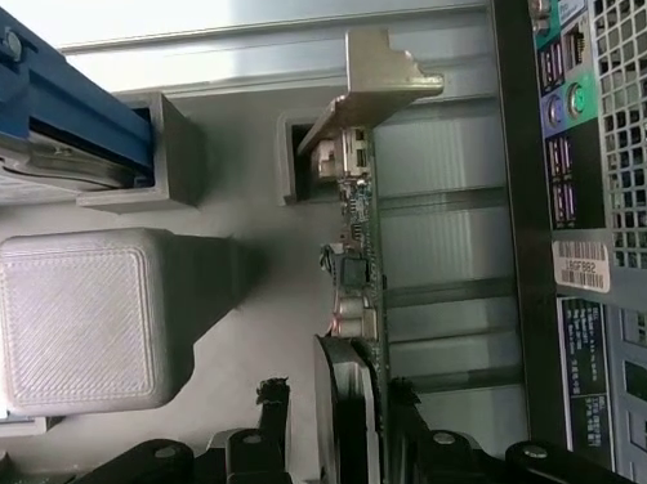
### Looking at this photo, would you say pixel (405,173) is nearer to the camera than pixel (1,295)?
Nope.

### depth of pixel (157,460)
9.4 cm.

### What's the depth of pixel (491,66) in this frame?
21.9 cm.

